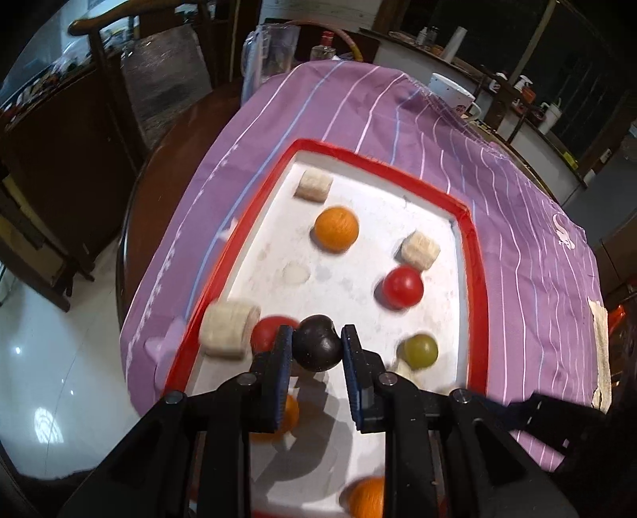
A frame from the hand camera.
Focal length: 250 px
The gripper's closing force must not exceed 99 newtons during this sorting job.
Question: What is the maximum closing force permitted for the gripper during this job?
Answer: The maximum permitted closing force is 99 newtons.

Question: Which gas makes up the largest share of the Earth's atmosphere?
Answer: Nitrogen makes up the largest share of the Earth's atmosphere.

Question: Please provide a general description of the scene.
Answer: A dark gripper reaches over a white tray with a red rim, which holds small round items in several colours and some beige blocks. The tray rests on a table covered with a purple striped cloth. Wooden chairs and a cluttered counter are visible in the background.

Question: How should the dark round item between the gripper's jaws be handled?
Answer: Grip gently and avoid squeezing.

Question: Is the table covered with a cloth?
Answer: Yes, it is.

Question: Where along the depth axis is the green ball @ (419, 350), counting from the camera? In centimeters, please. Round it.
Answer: Approx. 15 centimetres

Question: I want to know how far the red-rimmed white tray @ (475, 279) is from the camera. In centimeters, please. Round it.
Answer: Approx. 19 centimetres

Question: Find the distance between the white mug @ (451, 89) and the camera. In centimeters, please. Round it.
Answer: Approx. 32 centimetres

